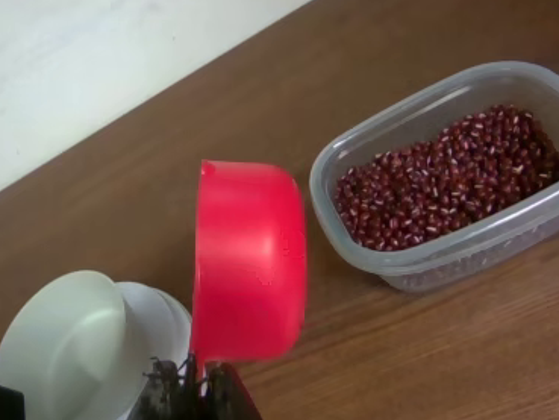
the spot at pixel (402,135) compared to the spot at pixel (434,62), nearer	The spot at pixel (402,135)
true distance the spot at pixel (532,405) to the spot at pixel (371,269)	11.1 centimeters
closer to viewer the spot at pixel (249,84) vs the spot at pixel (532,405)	The spot at pixel (532,405)
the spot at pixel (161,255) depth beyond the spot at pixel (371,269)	16.9 centimeters
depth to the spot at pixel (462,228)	28.3 centimeters
